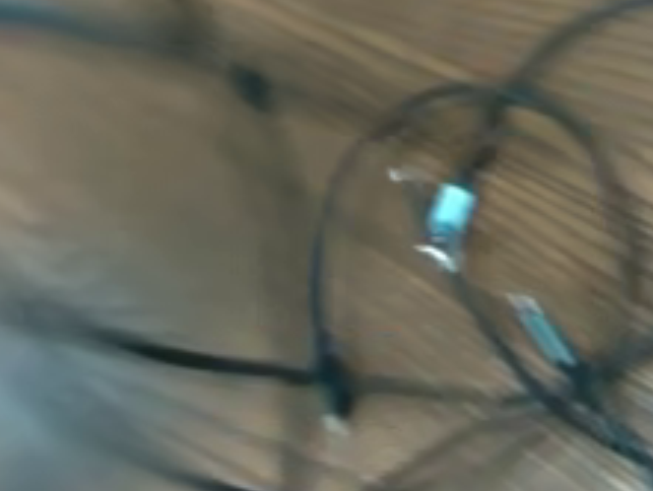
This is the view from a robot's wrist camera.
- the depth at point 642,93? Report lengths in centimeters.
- 34.1 cm.
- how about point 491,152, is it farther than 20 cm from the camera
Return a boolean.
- True
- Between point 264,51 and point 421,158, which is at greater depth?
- Point 264,51.
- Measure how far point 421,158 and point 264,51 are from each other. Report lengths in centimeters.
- 11.4 cm.
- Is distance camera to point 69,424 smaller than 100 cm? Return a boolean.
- True
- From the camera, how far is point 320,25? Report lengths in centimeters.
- 45.0 cm.
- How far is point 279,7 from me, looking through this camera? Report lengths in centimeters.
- 47.0 cm.
